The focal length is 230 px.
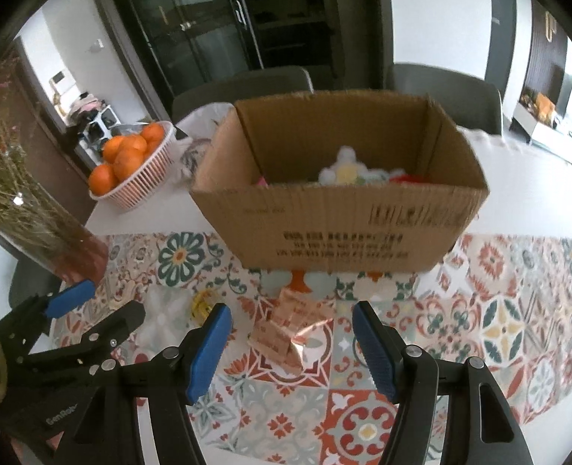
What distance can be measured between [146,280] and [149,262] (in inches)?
1.26

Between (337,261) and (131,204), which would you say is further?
(131,204)

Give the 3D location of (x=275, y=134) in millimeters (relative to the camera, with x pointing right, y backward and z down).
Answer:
(-13, -276, -124)

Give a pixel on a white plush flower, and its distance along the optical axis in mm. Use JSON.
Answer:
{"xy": [346, 171], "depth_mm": 264}

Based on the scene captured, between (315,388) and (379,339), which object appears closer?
(379,339)

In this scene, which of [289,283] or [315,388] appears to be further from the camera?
[289,283]

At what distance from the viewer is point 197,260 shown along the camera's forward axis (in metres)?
0.319

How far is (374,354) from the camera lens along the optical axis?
3.26 inches

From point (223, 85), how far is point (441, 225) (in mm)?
531

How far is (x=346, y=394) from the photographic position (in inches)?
7.52

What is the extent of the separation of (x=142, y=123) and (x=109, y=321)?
5.735ft

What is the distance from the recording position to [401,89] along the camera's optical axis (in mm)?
414

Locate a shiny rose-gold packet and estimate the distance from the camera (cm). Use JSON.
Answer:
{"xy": [288, 325], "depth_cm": 21.1}

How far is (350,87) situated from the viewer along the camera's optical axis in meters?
1.287

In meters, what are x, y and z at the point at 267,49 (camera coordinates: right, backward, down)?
(-0.133, -1.184, -1.228)

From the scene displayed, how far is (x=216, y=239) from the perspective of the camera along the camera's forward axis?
0.333 meters

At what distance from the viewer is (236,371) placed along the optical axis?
22.5 centimetres

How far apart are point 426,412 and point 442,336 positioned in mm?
217

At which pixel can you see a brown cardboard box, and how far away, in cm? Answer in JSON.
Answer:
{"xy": [344, 227], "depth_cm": 18.3}

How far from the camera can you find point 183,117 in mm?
512
